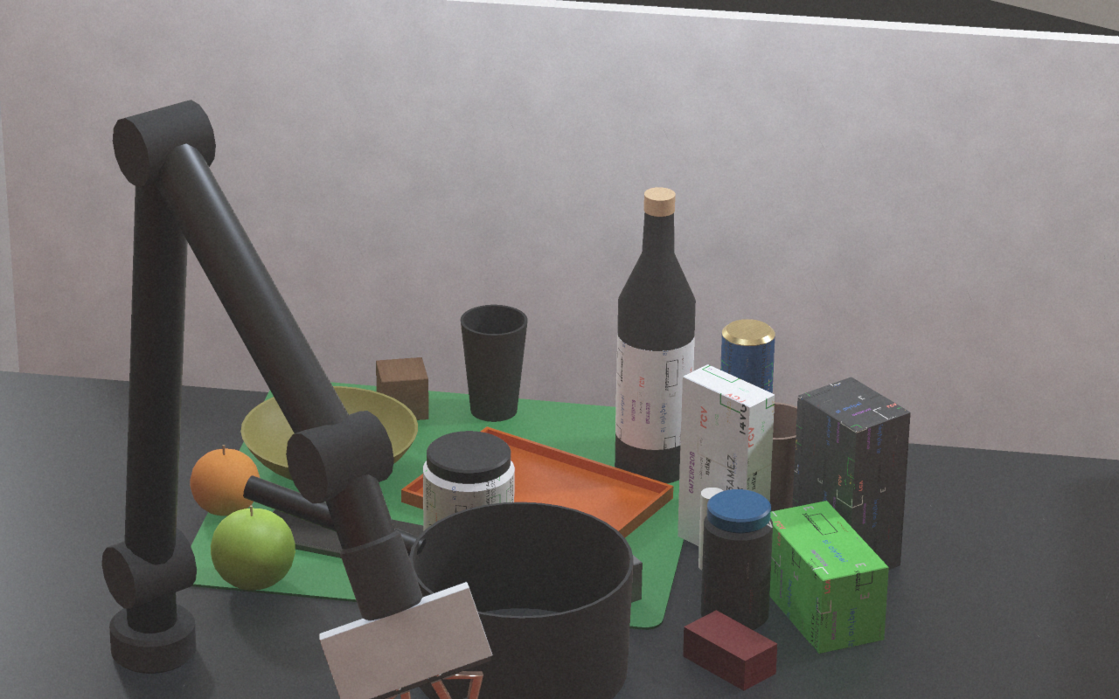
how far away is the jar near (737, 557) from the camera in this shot ~3.13 m
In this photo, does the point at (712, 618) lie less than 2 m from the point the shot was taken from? No
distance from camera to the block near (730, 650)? ~3.09 m
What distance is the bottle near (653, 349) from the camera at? ~3.34 m
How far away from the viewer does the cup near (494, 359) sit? ~3.48 m
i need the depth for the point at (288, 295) ~3.88 m
